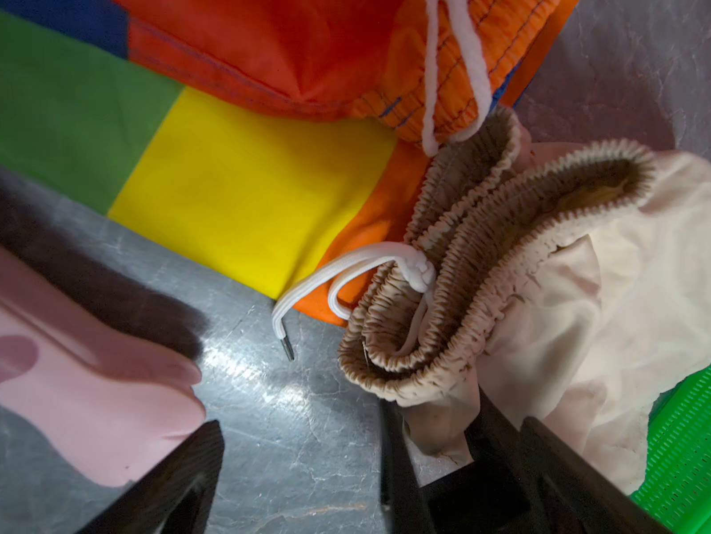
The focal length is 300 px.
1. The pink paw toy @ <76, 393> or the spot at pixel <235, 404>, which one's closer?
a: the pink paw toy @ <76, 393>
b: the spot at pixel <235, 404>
a: the pink paw toy @ <76, 393>
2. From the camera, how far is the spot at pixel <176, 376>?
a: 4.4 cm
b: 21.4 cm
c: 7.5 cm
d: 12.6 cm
d: 12.6 cm
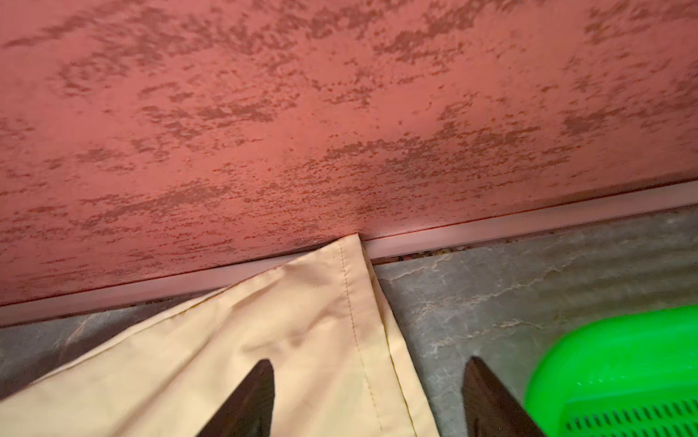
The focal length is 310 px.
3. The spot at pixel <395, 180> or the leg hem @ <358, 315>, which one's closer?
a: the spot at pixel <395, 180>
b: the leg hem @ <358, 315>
a: the spot at pixel <395, 180>
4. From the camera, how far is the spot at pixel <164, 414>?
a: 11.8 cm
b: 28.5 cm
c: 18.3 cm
b: 28.5 cm
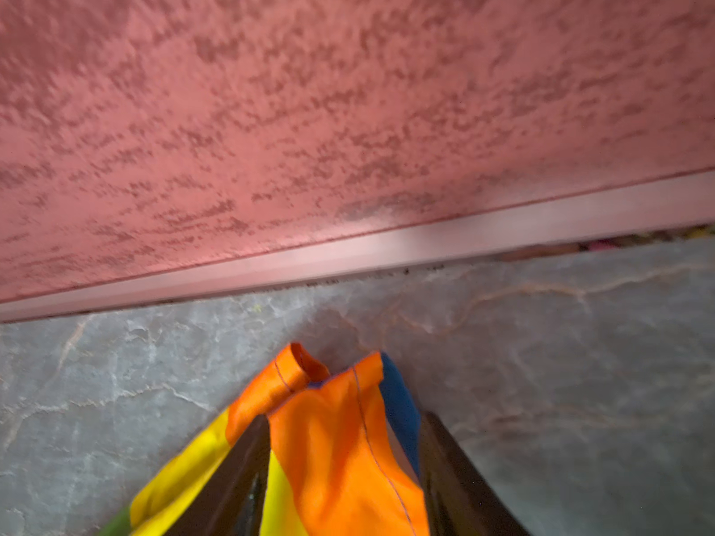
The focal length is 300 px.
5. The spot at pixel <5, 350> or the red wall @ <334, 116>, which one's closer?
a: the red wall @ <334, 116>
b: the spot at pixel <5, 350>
a: the red wall @ <334, 116>
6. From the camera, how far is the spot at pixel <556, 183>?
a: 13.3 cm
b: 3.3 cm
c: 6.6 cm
a: 13.3 cm
